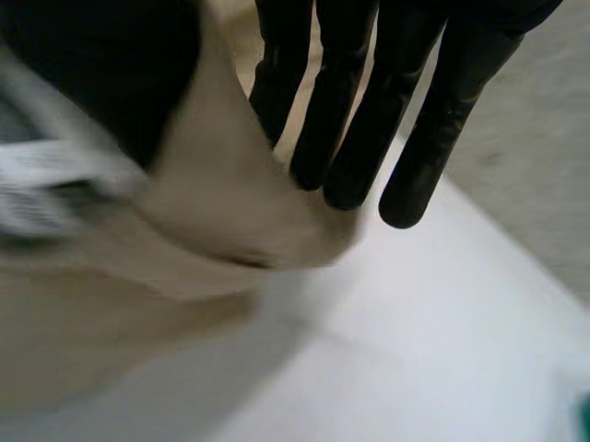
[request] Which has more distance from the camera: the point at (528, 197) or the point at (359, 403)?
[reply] It would be the point at (528, 197).
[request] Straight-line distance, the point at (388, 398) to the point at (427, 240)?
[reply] approx 0.199 m
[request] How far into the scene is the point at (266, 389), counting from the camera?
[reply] It's 0.164 m away.
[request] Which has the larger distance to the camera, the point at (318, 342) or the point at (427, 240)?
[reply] The farther one is the point at (427, 240).
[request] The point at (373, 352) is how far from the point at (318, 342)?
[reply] Best guess: 0.039 m.
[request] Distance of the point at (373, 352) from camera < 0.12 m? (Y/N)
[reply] N
